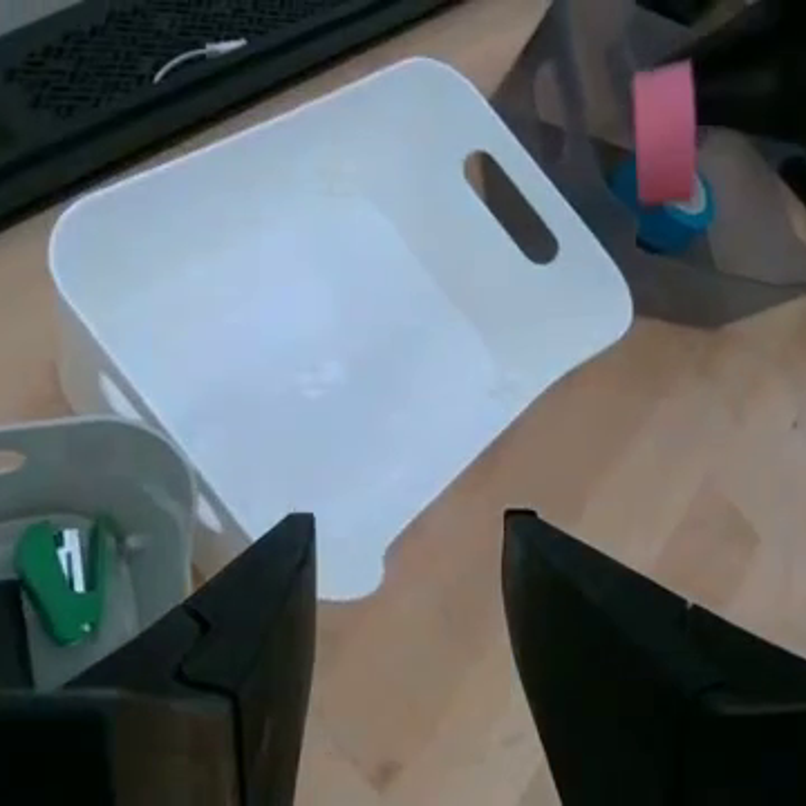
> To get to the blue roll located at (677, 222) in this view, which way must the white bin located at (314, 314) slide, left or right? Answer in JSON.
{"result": "right"}
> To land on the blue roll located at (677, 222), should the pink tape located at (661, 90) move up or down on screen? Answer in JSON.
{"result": "down"}
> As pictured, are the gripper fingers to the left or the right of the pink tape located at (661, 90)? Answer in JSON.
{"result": "left"}
